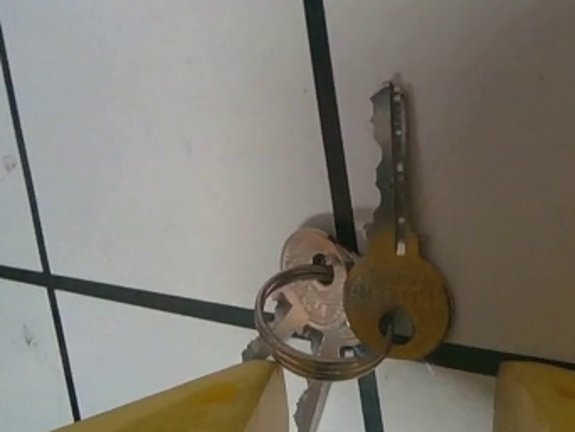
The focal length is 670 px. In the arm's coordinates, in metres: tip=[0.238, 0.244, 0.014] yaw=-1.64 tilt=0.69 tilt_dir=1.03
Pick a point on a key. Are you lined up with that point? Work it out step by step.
Key: at (392, 283)
Going straight down, the gripper lands at: (423, 371)
Offset right in the picture ≈ -0.003 m
Offset up in the picture ≈ 0.014 m
Picture right, in the arm's axes = (cos(yaw), sin(yaw)) = (cos(-1.64), sin(-1.64)) = (-0.069, -0.998)
Picture up, in the arm's axes = (-sin(yaw), cos(yaw)) = (0.998, -0.069)
Move = offset right × picture right + offset up × picture up = -0.003 × (-0.069, -0.998) + 0.014 × (0.998, -0.069) = (0.014, 0.002) m
New position = tip + move = (0.238, 0.244) + (0.014, 0.002) = (0.252, 0.246) m
Length of the move = √(0.014² + 0.002²) = 0.014 m
Lined up (within 0.02 m)? 0.014 < 0.02, so yes
